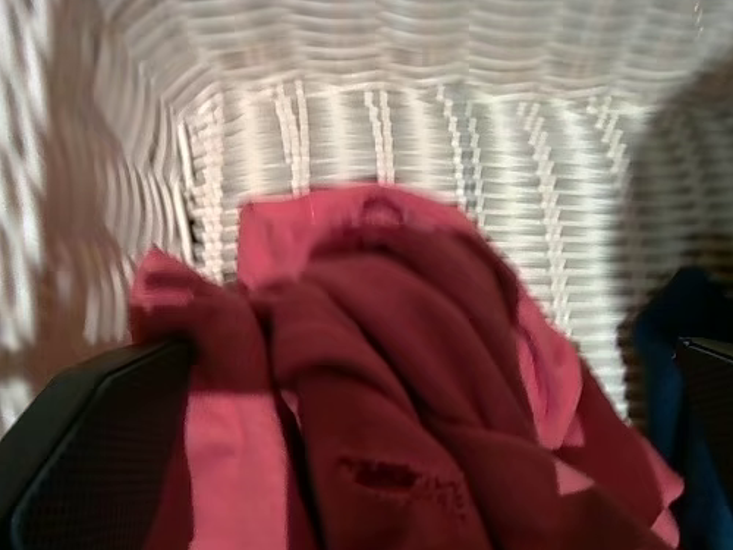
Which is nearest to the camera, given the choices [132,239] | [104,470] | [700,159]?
[104,470]

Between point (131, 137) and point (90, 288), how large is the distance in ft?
0.126

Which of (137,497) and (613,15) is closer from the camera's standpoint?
(137,497)

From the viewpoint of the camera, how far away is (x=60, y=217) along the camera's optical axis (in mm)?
110

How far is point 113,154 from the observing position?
12.8cm

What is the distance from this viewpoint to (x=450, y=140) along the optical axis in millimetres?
178

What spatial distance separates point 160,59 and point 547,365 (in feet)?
0.404

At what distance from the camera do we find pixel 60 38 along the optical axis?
11.4cm

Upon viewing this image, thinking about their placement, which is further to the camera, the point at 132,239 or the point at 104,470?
the point at 132,239

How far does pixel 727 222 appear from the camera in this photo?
18.6 cm

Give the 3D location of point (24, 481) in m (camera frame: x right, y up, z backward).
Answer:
(-0.038, -0.023, -0.064)

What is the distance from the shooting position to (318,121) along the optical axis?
0.172m

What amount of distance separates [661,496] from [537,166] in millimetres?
100

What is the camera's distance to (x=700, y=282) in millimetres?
179

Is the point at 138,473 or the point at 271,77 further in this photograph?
the point at 271,77

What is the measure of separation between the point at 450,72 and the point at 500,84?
17 mm

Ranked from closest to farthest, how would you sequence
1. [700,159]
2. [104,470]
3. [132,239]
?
[104,470], [132,239], [700,159]

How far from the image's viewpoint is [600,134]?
0.185 m

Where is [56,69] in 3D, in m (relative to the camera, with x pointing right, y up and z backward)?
(-0.059, 0.039, -0.112)

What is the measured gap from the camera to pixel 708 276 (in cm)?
18.1

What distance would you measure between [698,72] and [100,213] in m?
0.172

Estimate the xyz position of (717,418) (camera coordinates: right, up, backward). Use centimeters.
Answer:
(5.9, -2.4, -9.5)

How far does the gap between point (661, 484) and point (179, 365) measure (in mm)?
124
